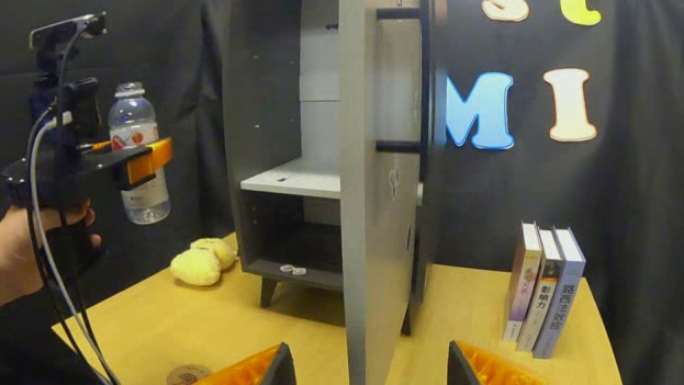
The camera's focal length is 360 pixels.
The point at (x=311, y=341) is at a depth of 0.610 meters.
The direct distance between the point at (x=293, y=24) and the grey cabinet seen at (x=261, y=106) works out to 0.245 meters.
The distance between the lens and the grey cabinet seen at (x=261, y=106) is 0.687 meters.
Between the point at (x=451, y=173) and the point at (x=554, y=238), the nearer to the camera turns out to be the point at (x=554, y=238).
